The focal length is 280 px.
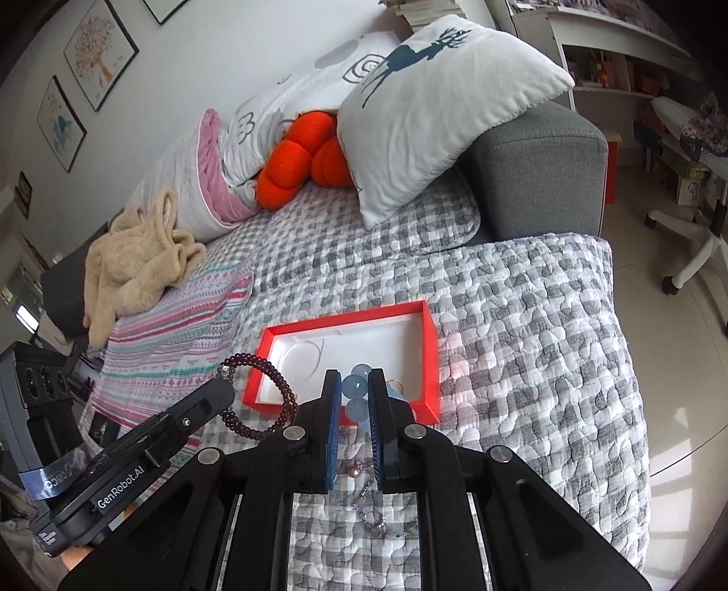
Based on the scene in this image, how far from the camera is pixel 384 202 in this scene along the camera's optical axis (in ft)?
1.368

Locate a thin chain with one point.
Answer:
(376, 523)

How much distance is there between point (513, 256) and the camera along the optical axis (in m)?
0.287

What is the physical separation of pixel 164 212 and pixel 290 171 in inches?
20.35

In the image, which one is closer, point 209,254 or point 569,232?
point 569,232

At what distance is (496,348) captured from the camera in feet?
0.774

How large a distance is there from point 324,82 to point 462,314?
732mm

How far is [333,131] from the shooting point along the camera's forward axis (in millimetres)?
633

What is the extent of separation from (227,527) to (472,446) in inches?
7.79

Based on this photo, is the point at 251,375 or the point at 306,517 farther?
the point at 251,375

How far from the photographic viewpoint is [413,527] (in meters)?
0.165

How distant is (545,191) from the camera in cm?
27.0

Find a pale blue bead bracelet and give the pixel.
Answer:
(355, 387)

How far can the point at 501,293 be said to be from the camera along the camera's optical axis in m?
0.266

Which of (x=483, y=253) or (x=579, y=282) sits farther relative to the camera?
(x=483, y=253)

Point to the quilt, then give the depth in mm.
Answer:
[523,342], 225 mm

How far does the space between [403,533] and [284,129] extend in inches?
33.82

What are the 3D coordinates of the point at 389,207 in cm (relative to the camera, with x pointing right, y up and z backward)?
(5.4, 16.1, -42.8)

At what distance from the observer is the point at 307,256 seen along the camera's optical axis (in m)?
0.499

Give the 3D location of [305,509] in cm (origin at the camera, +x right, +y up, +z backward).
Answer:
(-4.7, -19.0, -20.8)
